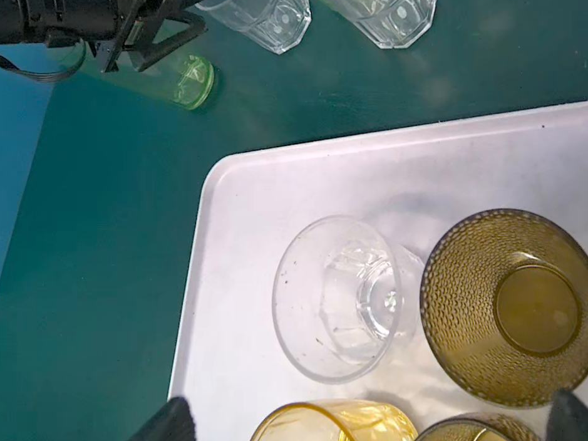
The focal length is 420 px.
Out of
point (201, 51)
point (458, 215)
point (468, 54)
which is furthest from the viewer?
point (201, 51)

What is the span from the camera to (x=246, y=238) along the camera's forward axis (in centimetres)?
41.1

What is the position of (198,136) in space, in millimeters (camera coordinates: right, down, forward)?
(-104, -90, 492)

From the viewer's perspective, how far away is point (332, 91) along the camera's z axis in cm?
38.9

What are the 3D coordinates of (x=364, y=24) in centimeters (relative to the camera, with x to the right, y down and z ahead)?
(5.8, -14.7, 32.4)

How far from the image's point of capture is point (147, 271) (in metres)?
0.490

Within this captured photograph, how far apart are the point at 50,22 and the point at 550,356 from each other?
1.192ft

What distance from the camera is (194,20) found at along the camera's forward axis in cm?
35.4

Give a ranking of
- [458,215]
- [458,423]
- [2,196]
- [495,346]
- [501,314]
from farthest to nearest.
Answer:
[2,196] → [458,215] → [501,314] → [495,346] → [458,423]

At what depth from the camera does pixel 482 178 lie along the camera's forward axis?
11.19 inches

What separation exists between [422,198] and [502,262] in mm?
82

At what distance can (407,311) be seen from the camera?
0.976 ft

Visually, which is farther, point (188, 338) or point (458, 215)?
point (188, 338)

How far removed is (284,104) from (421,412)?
284 mm

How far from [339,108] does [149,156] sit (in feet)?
0.876

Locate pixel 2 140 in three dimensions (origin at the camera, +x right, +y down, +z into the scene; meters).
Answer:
(-0.431, -0.116, 0.701)

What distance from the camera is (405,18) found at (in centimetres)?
31.8

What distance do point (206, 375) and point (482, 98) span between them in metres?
0.324

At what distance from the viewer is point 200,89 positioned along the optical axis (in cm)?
48.1

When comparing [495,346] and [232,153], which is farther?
[232,153]

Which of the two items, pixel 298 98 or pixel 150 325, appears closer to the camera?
pixel 298 98

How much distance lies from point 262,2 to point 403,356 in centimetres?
30.3

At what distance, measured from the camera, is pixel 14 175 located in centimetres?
71.5
